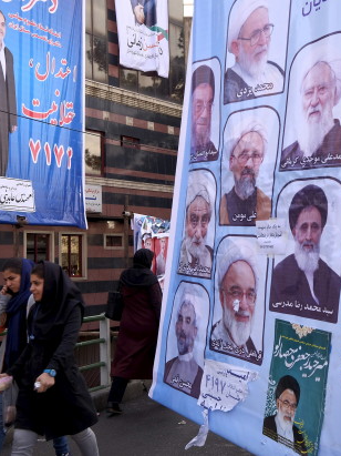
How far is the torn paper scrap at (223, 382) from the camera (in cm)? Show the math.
Opposite edges: (200, 383), (248, 394)
Physical size: about 26.5 cm
Size in pixels = sqrt((248 - 200)^2 + (394 - 383)^2) = 49 px
Focal length: about 530 px
Depth = focal length * physical size / size in pixels = 530 * 26.5 / 49 = 286.6 cm
